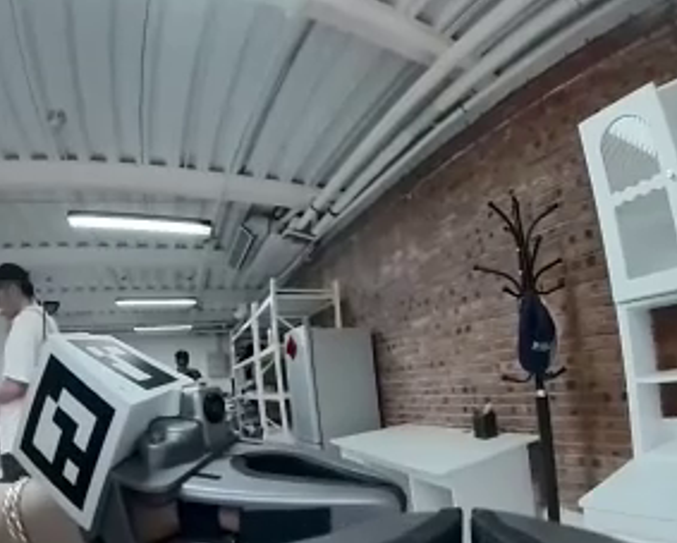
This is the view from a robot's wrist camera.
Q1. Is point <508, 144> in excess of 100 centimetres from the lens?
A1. Yep

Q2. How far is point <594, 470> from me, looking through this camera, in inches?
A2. Point <594, 470> sits about 43.3 inches away.

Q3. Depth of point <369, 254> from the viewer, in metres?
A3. The depth is 3.136 metres.

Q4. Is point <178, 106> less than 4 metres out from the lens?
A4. Yep

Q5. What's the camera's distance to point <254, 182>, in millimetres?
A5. I'd say 3456 millimetres.

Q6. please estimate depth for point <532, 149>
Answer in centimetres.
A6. It's roughly 162.1 centimetres from the lens.

